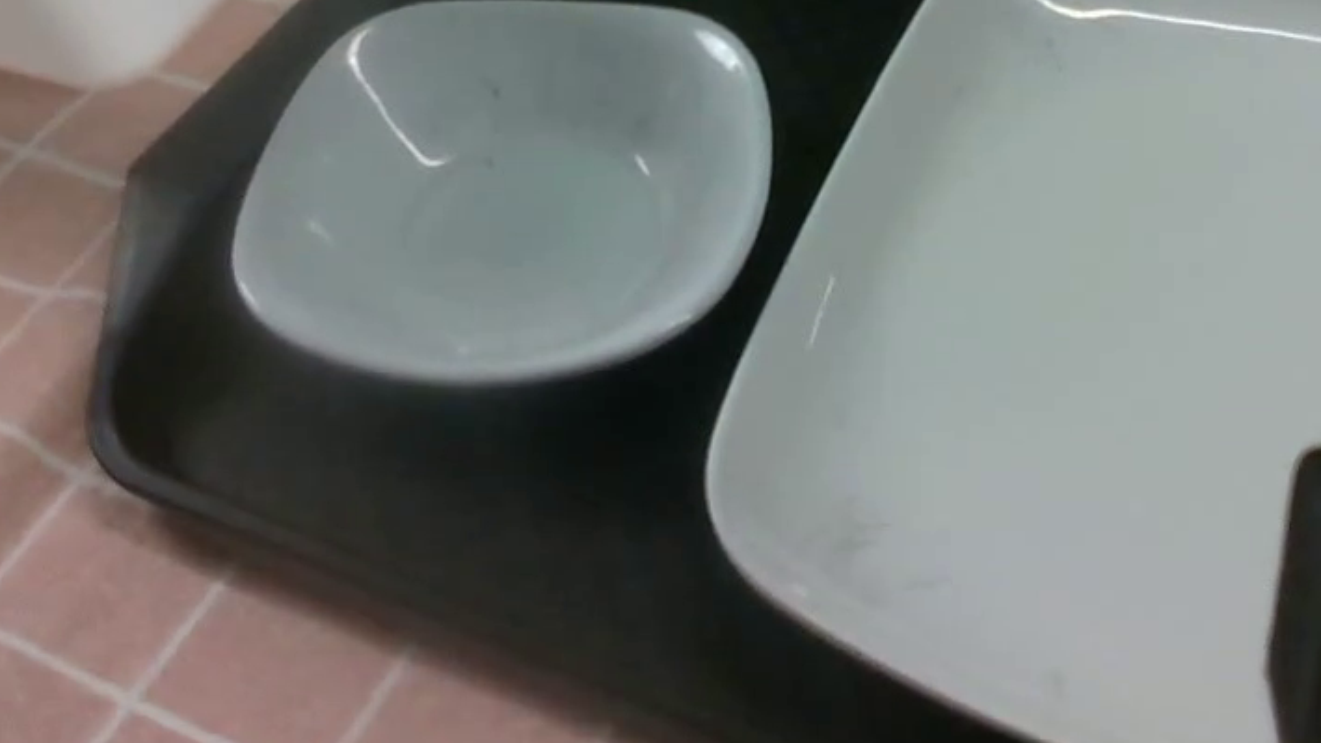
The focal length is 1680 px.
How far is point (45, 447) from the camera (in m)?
0.400
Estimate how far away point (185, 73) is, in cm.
49.1
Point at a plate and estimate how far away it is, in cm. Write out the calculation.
Position in the image: (503, 198)
Edge pixels: (252, 179), (763, 205)
Size in the image = sqrt((763 - 252)**2 + (205 - 179)**2) = 512 px
True size ~ 12.6 cm
Depth = focal length * true size / size in the image = 1680 * 12.6 / 512 = 41.3 cm
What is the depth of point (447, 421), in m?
0.395
